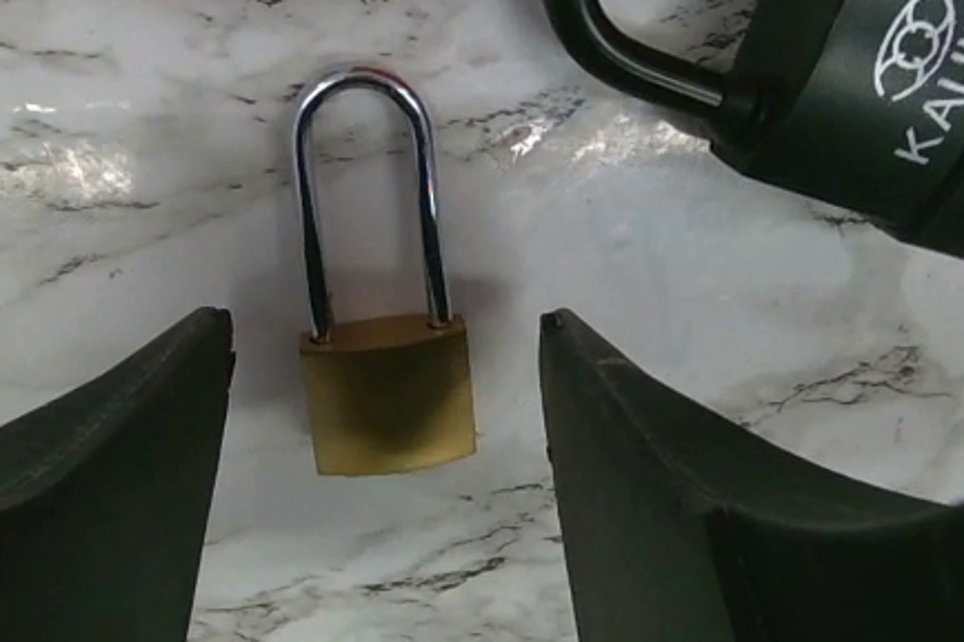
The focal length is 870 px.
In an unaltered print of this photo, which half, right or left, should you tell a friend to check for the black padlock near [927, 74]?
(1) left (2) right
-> (2) right
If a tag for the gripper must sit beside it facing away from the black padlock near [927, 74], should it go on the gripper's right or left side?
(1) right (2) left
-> (2) left
